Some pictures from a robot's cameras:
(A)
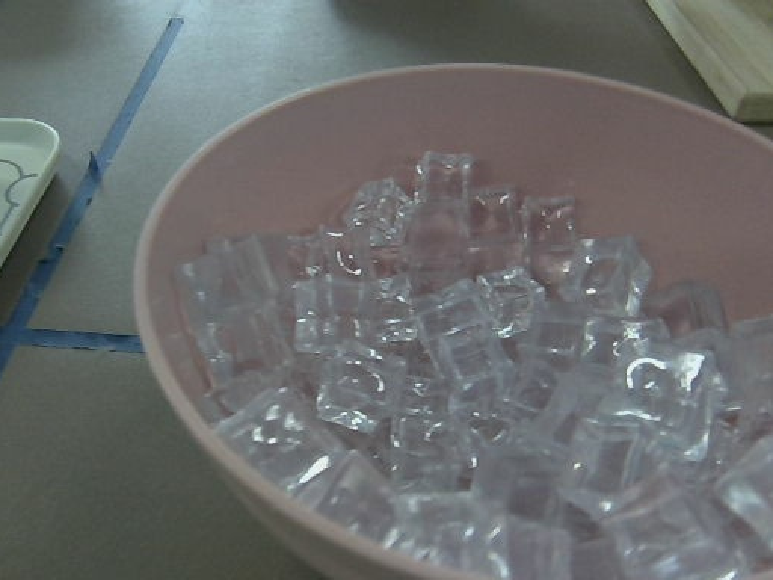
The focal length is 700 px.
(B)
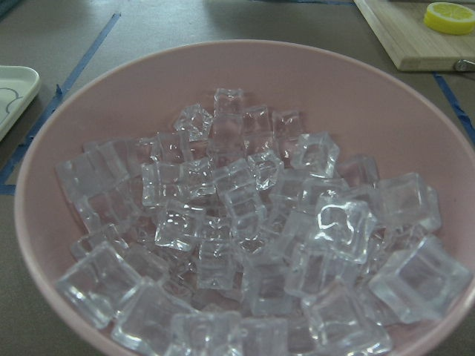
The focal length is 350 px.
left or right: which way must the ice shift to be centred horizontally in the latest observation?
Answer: Left
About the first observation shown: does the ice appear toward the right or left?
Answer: Right
